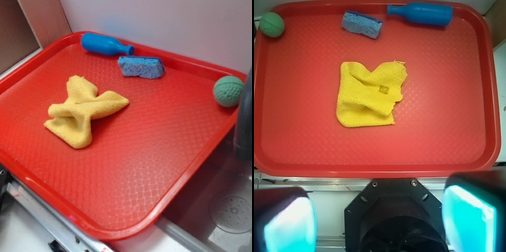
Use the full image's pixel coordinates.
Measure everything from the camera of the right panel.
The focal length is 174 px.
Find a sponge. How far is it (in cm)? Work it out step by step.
Pixel: (362, 23)
Endpoints: (342, 19), (380, 29)
Apparent span = √((380 − 342)² + (29 − 19)²) = 39 px
Real span ≈ 6.8 cm
Depth = focal length × real span / apparent span = 174 × 6.8 / 39 = 30.3 cm
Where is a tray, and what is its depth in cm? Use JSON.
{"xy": [451, 132], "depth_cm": 29.3}
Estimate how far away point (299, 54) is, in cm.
29.8
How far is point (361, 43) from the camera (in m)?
0.300
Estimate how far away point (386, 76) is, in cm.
28.0
